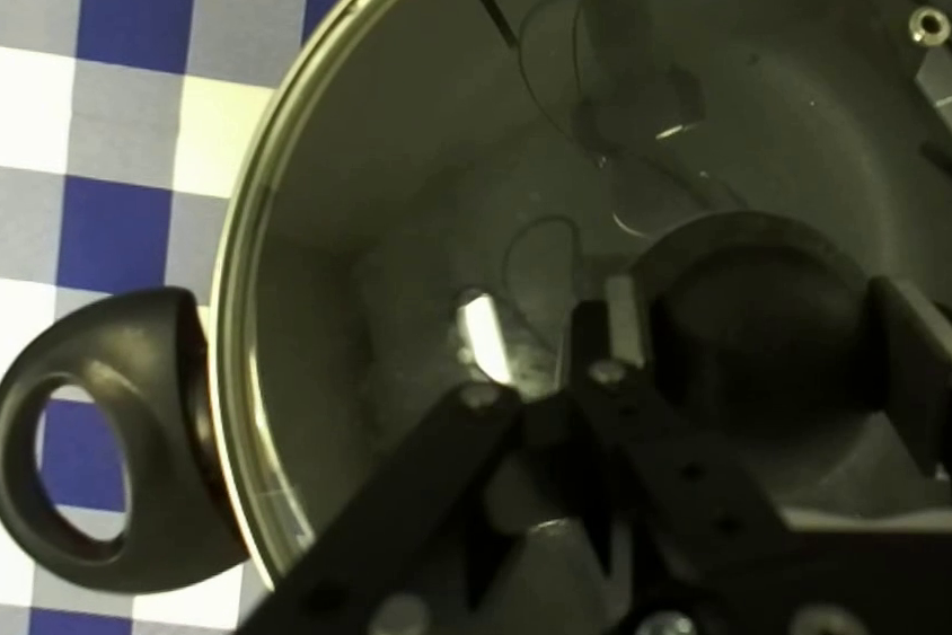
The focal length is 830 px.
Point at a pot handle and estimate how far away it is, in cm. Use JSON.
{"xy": [133, 462], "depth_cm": 21.9}
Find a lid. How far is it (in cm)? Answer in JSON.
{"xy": [781, 88], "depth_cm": 21.3}
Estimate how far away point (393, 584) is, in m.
0.084
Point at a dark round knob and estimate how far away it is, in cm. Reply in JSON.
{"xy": [766, 306], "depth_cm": 15.3}
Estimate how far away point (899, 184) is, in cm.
21.1
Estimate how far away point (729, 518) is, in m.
0.089
